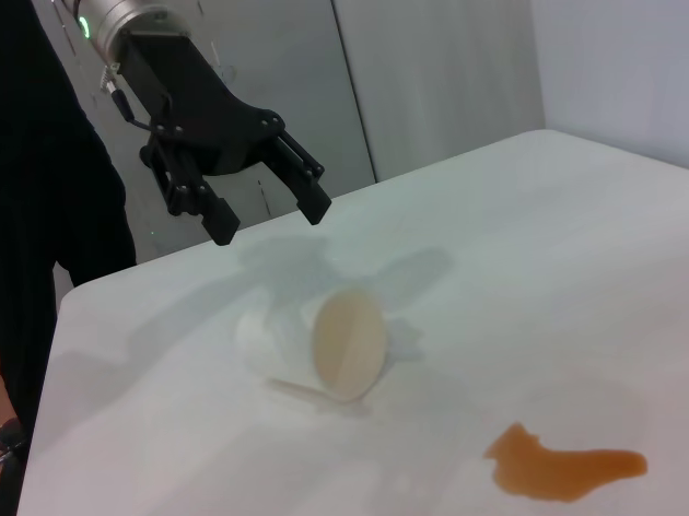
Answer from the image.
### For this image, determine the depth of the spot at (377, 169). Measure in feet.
approx. 6.8 feet

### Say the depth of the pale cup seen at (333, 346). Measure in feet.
approx. 1.6 feet

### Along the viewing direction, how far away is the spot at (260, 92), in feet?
approx. 6.6 feet

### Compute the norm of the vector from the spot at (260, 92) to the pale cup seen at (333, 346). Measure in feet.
approx. 5.4 feet

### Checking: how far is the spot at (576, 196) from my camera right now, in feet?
approx. 2.0 feet

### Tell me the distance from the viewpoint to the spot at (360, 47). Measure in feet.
approx. 6.1 feet

